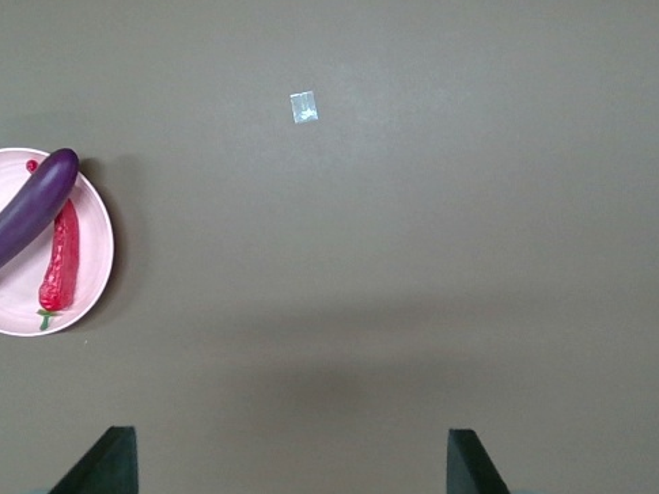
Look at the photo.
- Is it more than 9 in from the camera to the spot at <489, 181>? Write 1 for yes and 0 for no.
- 1
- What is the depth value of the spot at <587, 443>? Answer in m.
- 0.562 m
